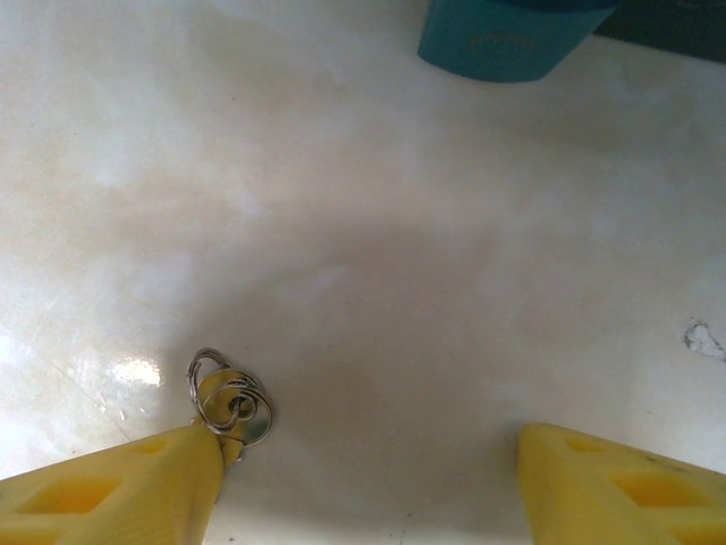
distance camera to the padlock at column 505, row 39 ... 6.7cm
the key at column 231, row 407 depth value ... 9.2cm
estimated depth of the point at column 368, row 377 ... 9.2cm
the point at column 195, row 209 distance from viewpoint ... 8.7cm
